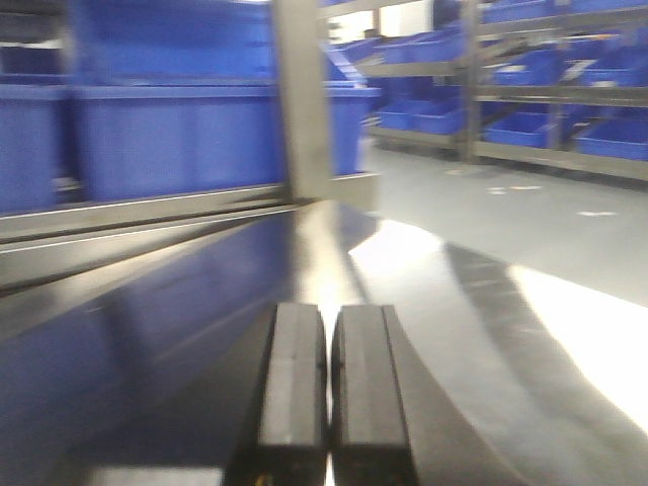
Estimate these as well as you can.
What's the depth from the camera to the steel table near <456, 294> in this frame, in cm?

45.0 centimetres

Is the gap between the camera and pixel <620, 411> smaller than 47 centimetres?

yes

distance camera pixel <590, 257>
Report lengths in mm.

1889 millimetres

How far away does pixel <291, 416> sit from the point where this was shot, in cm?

7.8 centimetres

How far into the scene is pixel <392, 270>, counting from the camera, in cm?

50.7 centimetres

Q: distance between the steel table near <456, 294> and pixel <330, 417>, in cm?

38.6 centimetres

